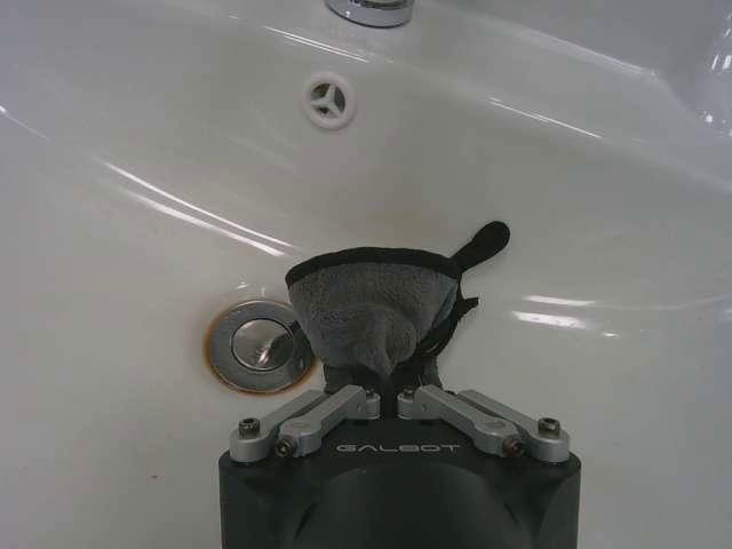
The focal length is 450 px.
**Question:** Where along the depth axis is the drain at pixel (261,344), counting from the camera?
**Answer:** 264 millimeters

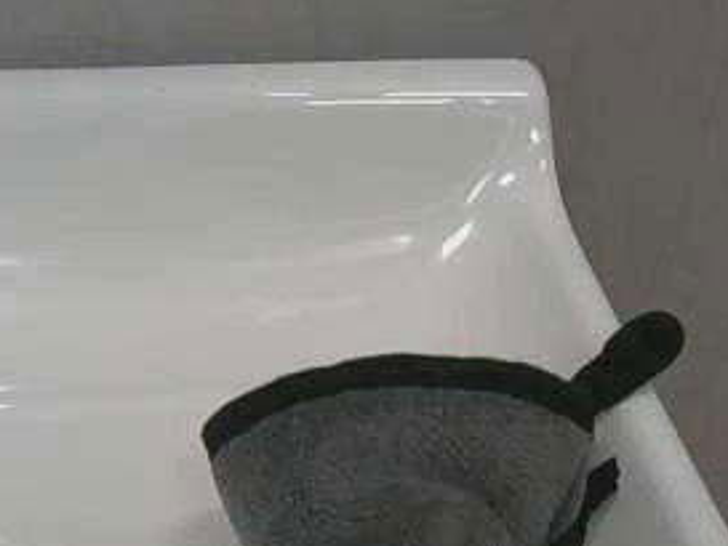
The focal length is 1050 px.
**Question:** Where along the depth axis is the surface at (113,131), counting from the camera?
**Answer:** 338 millimeters

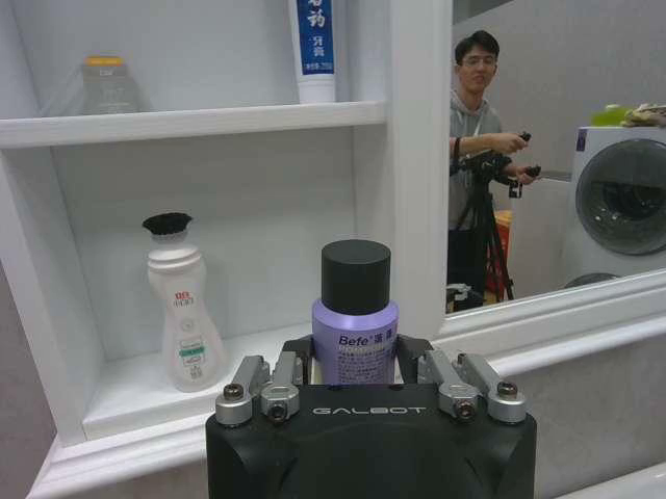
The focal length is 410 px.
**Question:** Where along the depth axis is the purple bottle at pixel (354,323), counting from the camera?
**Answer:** 182 millimeters

